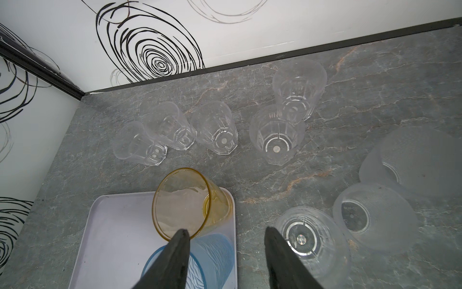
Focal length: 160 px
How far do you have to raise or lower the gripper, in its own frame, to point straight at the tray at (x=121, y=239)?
Down 25.9 centimetres
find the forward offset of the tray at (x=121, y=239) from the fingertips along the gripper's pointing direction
17.7 centimetres
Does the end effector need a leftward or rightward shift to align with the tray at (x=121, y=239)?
Left
